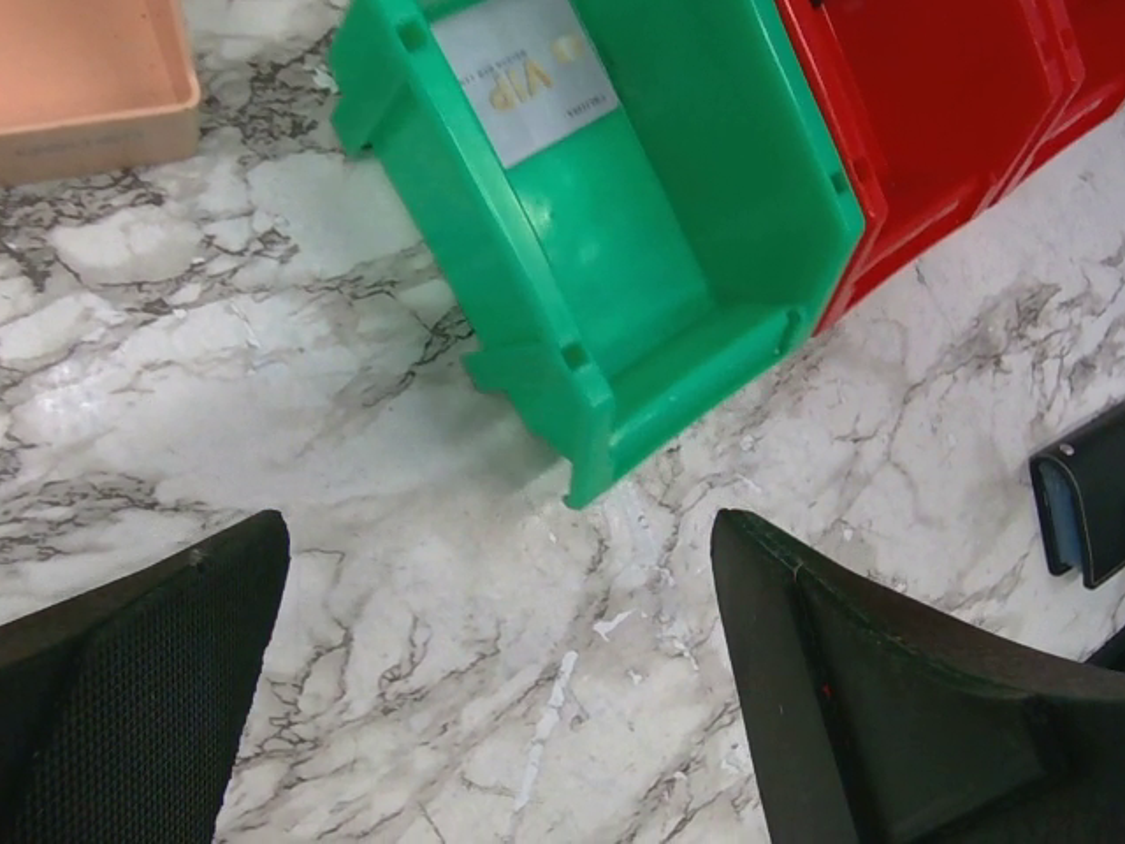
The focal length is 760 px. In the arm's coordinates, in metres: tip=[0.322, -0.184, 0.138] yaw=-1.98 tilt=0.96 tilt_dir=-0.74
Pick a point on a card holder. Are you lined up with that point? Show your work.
Card holder: at (1111, 475)
Where the gripper would land if lowered vertically: (361, 489)
Offset right in the picture ≈ 0.397 m
Offset up in the picture ≈ -0.003 m
Picture right, in the arm's axes = (cos(yaw), sin(yaw)) = (cos(-1.98), sin(-1.98)) = (-0.398, -0.917)
Picture up, in the arm's axes = (-sin(yaw), cos(yaw)) = (0.917, -0.398)
Move = offset right × picture right + offset up × picture up = 0.397 × (-0.398, -0.917) + (-0.003) × (0.917, -0.398) = (-0.161, -0.363) m
Goal = tip + move = (0.322, -0.184) + (-0.161, -0.363) = (0.161, -0.547) m
Length of the move = √((-0.161)² + (-0.363)²) = 0.397 m
Lined up (within 0.02 m)? 0.397 ≥ 0.02, so no
